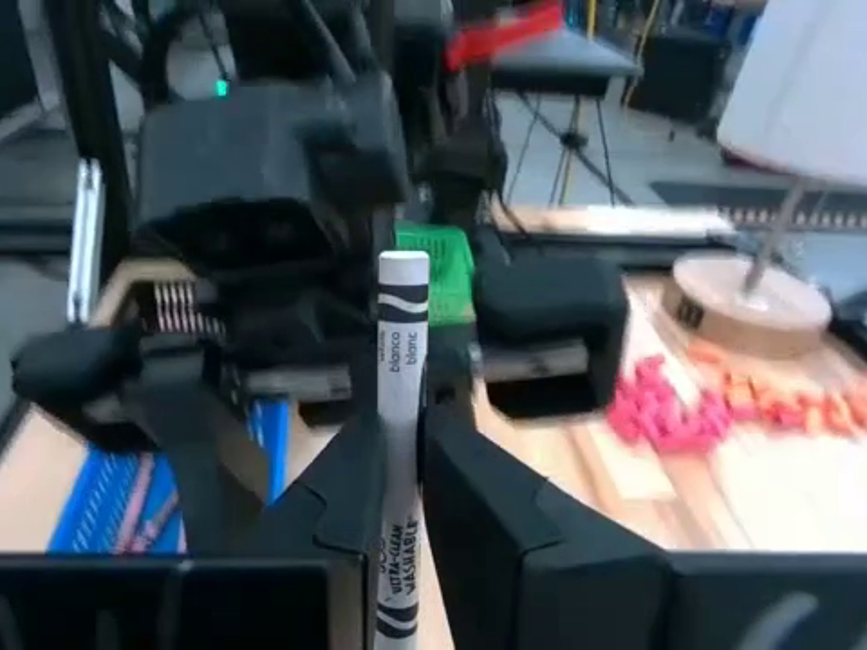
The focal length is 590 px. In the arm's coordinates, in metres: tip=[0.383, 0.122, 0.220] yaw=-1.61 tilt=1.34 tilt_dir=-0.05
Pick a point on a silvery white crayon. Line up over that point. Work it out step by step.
Silvery white crayon: at (401, 390)
Going straight down, the gripper lands at: (410, 428)
Offset right in the image ≈ -0.003 m
Offset up in the image ≈ -0.002 m
Image right, in the arm's axes = (cos(yaw), sin(yaw)) = (cos(-1.61), sin(-1.61)) = (-0.039, -0.999)
Image up, in the arm's axes = (-sin(yaw), cos(yaw)) = (0.999, -0.039)
Move = offset right × image right + offset up × image up = -0.003 × (-0.039, -0.999) + (-0.002) × (0.999, -0.039) = (-0.002, 0.003) m
New position = tip + move = (0.383, 0.122) + (-0.002, 0.003) = (0.381, 0.125) m
Length of the move = √((-0.002)² + 0.003²) = 0.004 m
Lined up before moving (within 0.02 m)? 0.004 < 0.02, so yes
